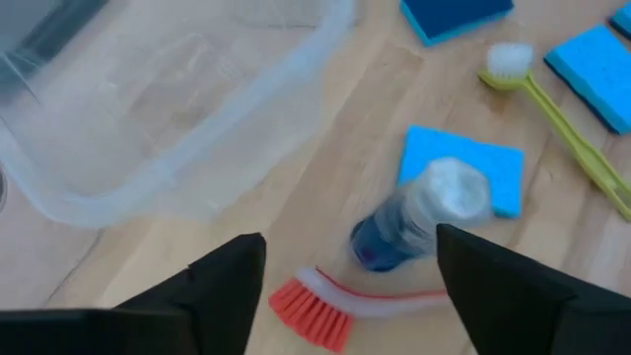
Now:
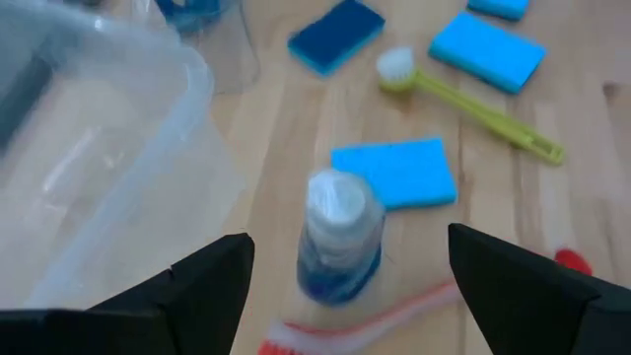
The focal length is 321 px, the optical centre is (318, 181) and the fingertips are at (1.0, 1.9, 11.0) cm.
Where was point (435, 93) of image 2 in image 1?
[536, 103]
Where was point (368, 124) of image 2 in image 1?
[454, 111]
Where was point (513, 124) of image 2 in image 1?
[602, 164]
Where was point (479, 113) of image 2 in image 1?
[571, 140]
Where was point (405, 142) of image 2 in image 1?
[485, 143]
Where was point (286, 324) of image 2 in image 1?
[316, 268]
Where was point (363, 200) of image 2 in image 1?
[483, 203]
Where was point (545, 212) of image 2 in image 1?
[597, 262]
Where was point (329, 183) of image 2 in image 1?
[454, 174]
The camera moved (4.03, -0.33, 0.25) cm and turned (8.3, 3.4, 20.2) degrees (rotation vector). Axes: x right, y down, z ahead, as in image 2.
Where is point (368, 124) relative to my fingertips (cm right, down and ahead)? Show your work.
In image 1: (454, 111)
Lens distortion: small
Without the rotation = (454, 111) rotated by (-8.3, -3.4, -20.2) degrees = (406, 122)
Shift in x = 406 - 368 = 38 px
Pixels from centre = 406 - 318 = 88 px
Depth = (focal length × move right - pixels from centre × move ahead) / shift = (321 × 4.03 - 88 × 0.25) / 38 = (1293.63 - 22) / 38 = 1271.63 / 38 = 33.5 cm
Right of the camera = (x - centre x) × depth / focal length = (368 - 318) × 33.5 / 321 = 5.2 cm
Down from the camera = (y - centre y) × depth / focal length = (124 - 181) × 33.5 / 321 = -5.9 cm
Offset = (right, down, depth) - fingertips = (5.2, -5.9, 33.5) - (1.0, 1.9, 11.0) = (4.2, -7.8, 22.5) cm
Between the fingers? no
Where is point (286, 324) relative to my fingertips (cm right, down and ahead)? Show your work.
In image 1: (316, 268)
Lens distortion: small
Without the rotation = (316, 268) rotated by (-8.3, -3.4, -20.2) degrees = (337, 318)
Shift in x = 337 - 286 = 51 px
Pixels from centre = 337 - 318 = 19 px
Depth = (focal length × move right - pixels from centre × move ahead) / shift = (321 × 4.03 - 19 × 0.25) / 51 = (1293.63 - 4.75) / 51 = 1288.88 / 51 = 25.3 cm
Right of the camera = (x - centre x) × depth / focal length = (286 - 318) × 25.3 / 321 = -2.5 cm
Down from the camera = (y - centre y) × depth / focal length = (324 - 181) × 25.3 / 321 = 11.3 cm
Offset = (right, down, depth) - fingertips = (-2.5, 11.3, 25.3) - (1.0, 1.9, 11.0) = (-3.5, 9.4, 14.3) cm
Between the fingers? no
